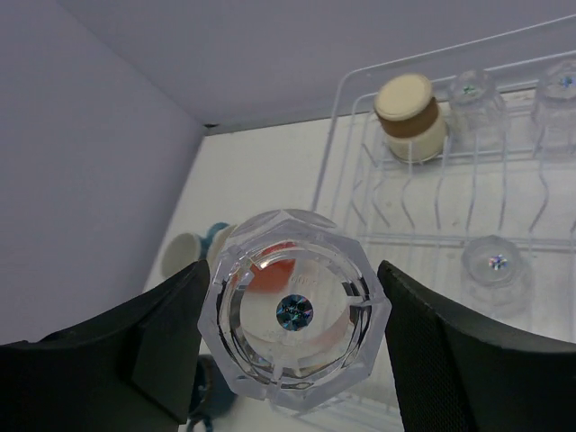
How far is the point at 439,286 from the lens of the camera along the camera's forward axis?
39.9 centimetres

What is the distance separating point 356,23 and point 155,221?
0.543 m

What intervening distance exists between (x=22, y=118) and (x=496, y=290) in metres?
0.688

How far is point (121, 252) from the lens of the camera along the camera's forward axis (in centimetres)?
69.2

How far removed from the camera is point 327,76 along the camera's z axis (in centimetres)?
55.9

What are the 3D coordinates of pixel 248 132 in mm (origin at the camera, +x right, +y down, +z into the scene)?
(-94, -180, 715)

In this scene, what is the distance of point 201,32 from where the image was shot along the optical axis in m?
0.541

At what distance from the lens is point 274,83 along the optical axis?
1.997 ft

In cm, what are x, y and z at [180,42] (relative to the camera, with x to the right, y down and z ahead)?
(-18.8, -29.3, 57.5)

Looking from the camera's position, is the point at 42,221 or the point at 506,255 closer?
the point at 506,255

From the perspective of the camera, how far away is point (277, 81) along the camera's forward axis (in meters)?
0.604

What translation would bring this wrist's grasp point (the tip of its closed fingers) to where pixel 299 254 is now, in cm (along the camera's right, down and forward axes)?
(0.3, -0.6, -1.6)

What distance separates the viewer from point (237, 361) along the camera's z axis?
124 millimetres

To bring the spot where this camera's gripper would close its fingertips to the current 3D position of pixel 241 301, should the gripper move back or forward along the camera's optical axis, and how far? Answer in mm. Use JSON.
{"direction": "back", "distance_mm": 20}

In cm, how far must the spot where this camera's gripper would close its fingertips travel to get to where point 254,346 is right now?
3.7

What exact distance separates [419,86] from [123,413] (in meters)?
0.399

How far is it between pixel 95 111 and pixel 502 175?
0.665 metres

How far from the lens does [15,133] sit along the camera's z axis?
1.791 feet

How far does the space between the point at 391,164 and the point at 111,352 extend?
1.561ft

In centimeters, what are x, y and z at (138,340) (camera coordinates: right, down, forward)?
(-3.6, 2.8, 8.1)

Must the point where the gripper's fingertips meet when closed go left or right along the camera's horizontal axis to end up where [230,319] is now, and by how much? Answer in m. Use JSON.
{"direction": "left", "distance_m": 0.022}

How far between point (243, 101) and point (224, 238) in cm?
33.1

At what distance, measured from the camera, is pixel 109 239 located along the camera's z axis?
0.673 metres

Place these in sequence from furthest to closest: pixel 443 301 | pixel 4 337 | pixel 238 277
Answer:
pixel 4 337 → pixel 238 277 → pixel 443 301

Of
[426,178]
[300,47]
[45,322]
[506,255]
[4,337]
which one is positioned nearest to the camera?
[506,255]

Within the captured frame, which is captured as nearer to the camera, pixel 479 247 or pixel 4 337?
pixel 479 247

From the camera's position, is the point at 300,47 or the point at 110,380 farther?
the point at 300,47
